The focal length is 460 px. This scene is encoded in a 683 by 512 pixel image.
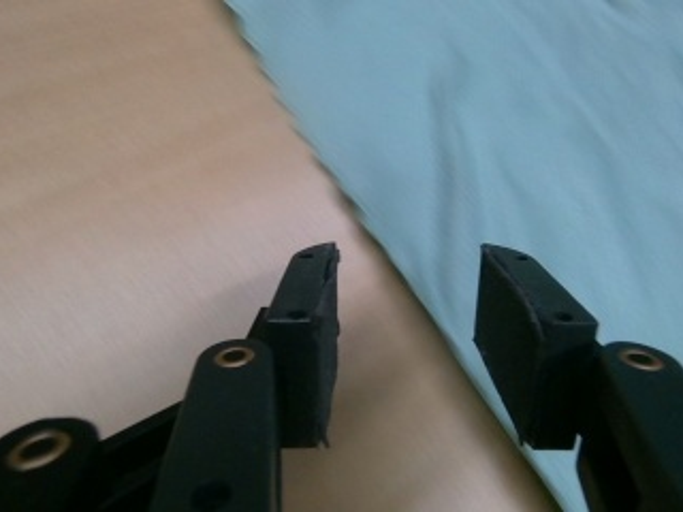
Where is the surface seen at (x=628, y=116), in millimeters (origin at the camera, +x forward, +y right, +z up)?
(178, 114, 56)

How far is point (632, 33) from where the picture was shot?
7.99 inches

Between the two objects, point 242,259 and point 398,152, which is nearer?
point 242,259

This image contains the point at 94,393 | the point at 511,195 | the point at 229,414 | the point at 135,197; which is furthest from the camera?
the point at 511,195

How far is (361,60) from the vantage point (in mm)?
169

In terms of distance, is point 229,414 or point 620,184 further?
point 620,184

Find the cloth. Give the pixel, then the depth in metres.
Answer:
[575,139], 0.168 metres

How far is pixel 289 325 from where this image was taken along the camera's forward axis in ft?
0.232

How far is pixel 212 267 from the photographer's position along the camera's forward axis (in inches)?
4.96

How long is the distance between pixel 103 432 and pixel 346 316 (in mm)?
63

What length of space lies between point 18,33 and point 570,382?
0.596 feet

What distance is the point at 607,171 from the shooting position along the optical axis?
0.536ft

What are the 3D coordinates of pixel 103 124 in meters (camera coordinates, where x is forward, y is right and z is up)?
(0.140, -0.070, 0.039)

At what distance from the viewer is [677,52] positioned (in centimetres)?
20.3

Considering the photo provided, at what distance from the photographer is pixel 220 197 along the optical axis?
13.6 cm

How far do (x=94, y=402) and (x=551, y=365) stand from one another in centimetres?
9.8

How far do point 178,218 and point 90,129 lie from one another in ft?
0.131

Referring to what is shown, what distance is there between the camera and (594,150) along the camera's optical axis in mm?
167
